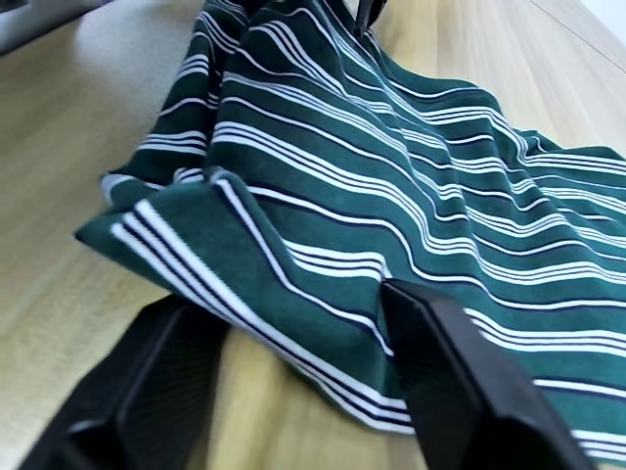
I'm trying to figure out if the spot at pixel (340, 134) or the spot at pixel (128, 285) is closer to the camera. Which? -> The spot at pixel (128, 285)
Estimate the camera's range to the spot at pixel (440, 202). In centimeters, please. -> 14.9cm
How far is the layered hem at pixel (225, 255) from me, looking through this camera, in centimeters? -> 7.0cm
I'd like the distance from the camera to the spot at pixel (308, 191). In centimeters, please. -> 10.1cm
How far from the camera would you say the spot at pixel (335, 295) is, in centimeters? -> 9.0cm
From this vantage point, how far off is the spot at pixel (30, 314), in centimeters? -> 7.6cm
